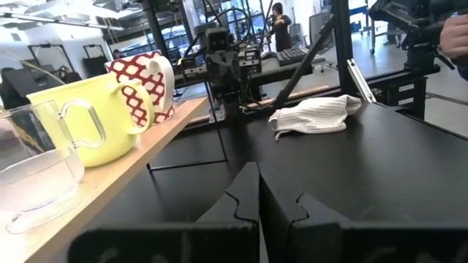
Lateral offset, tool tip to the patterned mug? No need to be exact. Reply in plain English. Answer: It comes to 5 inches to the left.
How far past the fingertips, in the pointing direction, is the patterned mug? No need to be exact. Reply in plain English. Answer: Roughly 10 inches ahead of the tips.
